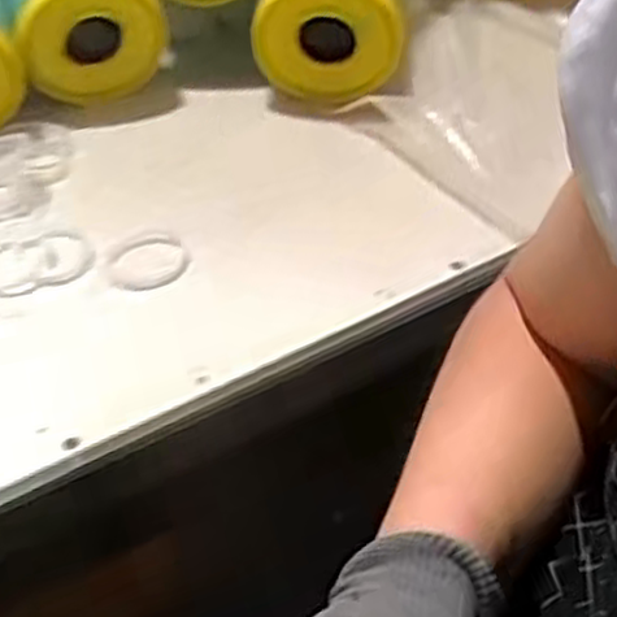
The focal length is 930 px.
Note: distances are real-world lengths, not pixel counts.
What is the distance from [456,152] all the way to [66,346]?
38.5 centimetres

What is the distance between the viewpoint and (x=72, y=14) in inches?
37.25

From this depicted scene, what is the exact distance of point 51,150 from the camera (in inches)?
35.07

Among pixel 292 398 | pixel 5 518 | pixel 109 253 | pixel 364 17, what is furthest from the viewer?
pixel 364 17

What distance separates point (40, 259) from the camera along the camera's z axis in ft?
2.460

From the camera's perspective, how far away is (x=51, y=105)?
998 millimetres

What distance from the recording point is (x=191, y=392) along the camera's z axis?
0.864 metres

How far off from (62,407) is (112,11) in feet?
1.408

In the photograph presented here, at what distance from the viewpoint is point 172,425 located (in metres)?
0.623

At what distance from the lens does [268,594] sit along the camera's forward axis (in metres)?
0.949

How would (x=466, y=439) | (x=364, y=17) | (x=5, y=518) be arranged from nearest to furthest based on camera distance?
(x=466, y=439) < (x=5, y=518) < (x=364, y=17)

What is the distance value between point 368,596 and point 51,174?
644 mm

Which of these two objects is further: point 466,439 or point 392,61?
point 392,61

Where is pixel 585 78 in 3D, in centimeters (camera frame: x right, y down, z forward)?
(9.5, -7.9, 32.4)

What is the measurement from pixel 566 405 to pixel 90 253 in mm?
452

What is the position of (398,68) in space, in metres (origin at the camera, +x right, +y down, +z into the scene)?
(0.090, -0.241, 0.938)

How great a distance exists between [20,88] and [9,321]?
375 mm

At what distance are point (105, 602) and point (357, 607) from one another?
2.005 ft

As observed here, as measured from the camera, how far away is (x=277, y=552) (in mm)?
926

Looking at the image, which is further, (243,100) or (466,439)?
(243,100)

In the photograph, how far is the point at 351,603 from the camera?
326mm

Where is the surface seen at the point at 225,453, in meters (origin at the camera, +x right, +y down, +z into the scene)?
(-0.063, 0.109, 0.697)

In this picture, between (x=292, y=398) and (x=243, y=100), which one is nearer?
(x=292, y=398)
